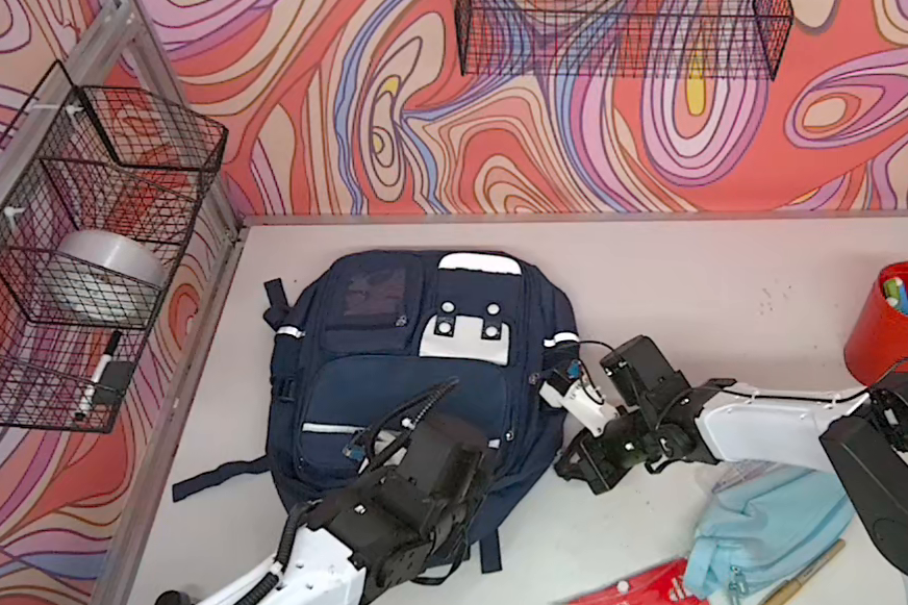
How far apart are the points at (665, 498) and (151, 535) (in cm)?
61.2
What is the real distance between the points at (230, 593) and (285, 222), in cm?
85.9
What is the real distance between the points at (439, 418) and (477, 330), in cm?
30.8
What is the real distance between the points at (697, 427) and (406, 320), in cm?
42.8
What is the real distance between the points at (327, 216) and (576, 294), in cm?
44.8
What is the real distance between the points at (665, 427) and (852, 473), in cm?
24.0
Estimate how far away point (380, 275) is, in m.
1.054
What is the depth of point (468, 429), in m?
0.686
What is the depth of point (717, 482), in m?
0.939
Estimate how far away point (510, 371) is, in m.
0.946
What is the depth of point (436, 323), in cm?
97.5
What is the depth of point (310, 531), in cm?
57.2
